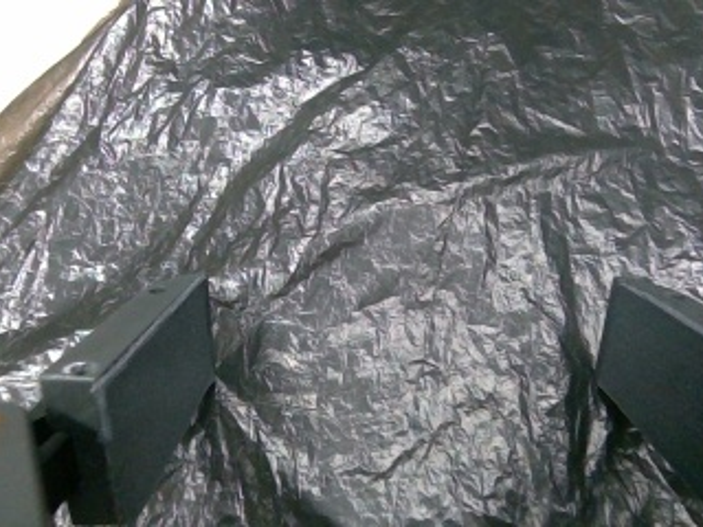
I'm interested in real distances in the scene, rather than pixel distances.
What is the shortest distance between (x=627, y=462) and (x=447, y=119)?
9.0 cm

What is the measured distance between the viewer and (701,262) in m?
0.109

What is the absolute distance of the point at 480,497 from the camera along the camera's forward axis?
0.289ft

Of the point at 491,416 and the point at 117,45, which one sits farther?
the point at 117,45

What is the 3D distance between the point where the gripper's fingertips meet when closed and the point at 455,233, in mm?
21

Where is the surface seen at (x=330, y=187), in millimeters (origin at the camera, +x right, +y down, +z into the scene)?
(-5, -19, 119)

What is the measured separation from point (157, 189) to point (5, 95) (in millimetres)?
59

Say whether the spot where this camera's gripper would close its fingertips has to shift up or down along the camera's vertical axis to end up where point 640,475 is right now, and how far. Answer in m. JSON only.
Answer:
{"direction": "down", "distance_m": 0.032}

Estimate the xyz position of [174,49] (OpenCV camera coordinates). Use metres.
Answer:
(-0.051, -0.062, 0.137)

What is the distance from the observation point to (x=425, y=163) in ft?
0.399

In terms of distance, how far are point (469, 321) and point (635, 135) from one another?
0.238ft

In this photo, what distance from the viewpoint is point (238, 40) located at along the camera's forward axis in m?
0.142

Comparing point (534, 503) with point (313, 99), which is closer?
point (534, 503)

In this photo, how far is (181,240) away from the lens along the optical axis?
112 mm

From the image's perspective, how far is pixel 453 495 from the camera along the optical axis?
88 mm

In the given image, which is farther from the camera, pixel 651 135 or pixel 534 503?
pixel 651 135

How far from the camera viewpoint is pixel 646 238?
0.112m

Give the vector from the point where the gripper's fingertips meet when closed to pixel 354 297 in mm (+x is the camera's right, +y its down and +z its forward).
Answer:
(-9, -1, -6)

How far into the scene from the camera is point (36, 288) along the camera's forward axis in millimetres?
105

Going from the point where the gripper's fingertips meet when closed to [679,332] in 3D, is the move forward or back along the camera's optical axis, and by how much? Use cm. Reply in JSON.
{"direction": "back", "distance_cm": 4.3}

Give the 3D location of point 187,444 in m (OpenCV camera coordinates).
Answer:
(-0.032, 0.035, 0.093)

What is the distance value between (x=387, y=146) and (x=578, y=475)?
0.281ft

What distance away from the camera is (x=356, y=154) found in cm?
12.3
